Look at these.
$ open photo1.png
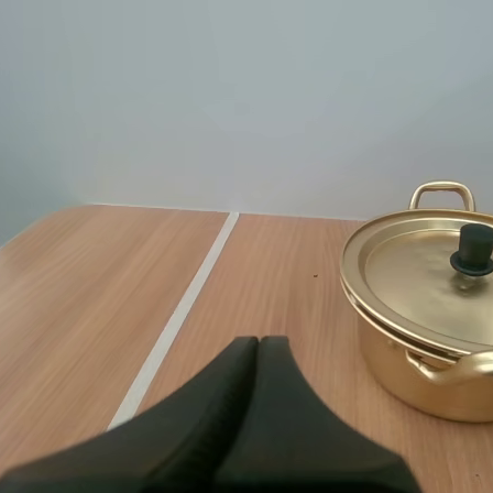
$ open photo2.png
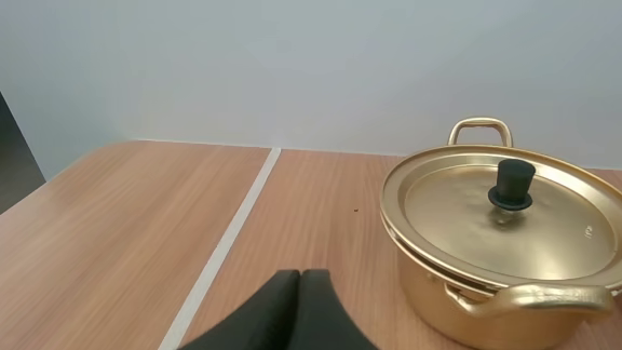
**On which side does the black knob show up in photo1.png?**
Right.

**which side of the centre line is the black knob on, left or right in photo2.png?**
Right.

